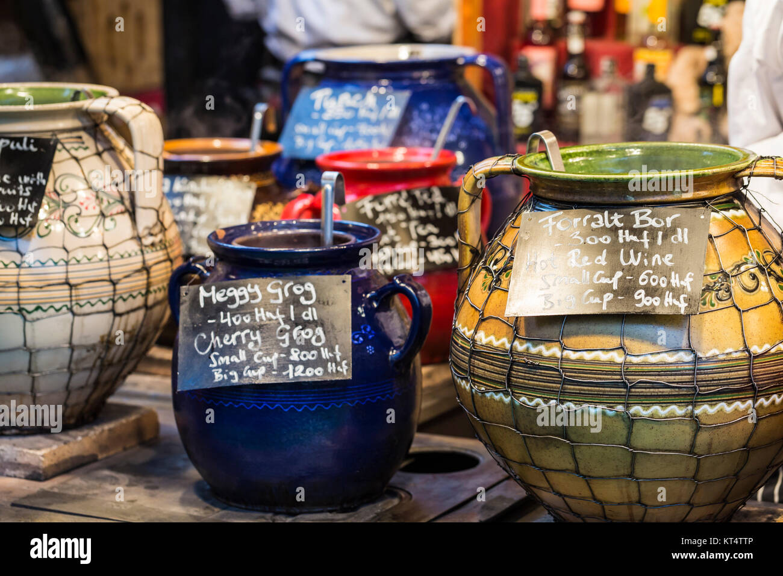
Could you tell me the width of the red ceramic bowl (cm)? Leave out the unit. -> 33
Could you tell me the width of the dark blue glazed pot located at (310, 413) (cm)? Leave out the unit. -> 30
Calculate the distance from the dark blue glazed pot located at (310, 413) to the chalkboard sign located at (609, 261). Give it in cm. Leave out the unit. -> 41
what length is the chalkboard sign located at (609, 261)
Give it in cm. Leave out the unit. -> 20
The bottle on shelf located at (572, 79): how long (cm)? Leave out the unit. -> 29
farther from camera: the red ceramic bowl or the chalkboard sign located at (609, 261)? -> red ceramic bowl
